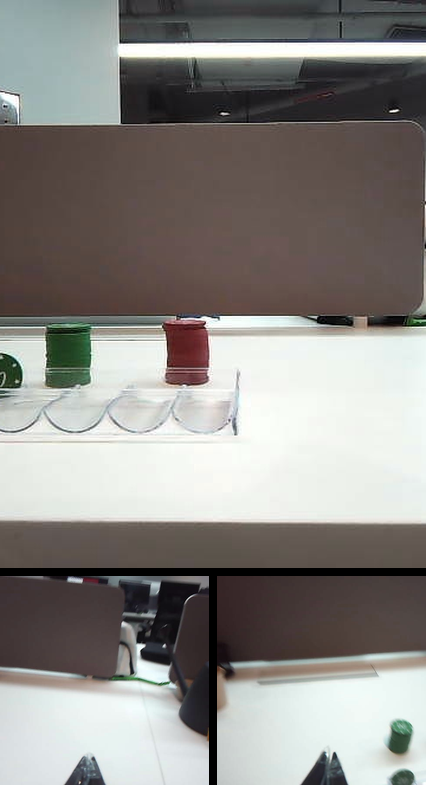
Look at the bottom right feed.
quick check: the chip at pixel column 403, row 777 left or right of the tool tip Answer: Right.
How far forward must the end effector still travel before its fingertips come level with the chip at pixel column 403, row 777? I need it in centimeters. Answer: 12.6 cm.
